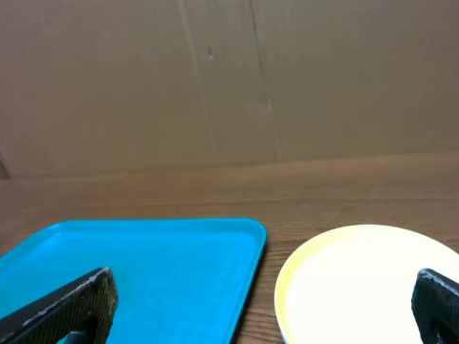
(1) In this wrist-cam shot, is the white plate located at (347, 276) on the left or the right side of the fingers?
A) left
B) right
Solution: B)
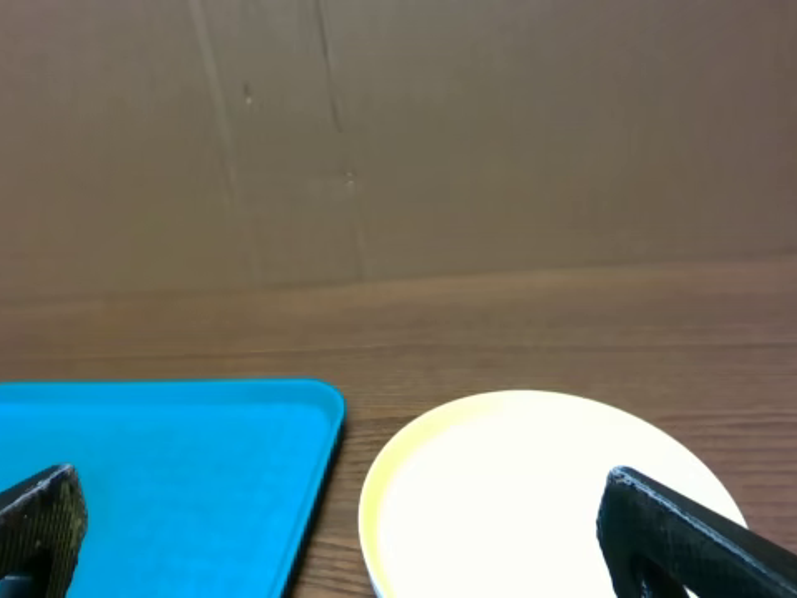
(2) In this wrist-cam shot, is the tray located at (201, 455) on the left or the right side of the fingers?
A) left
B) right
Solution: A)
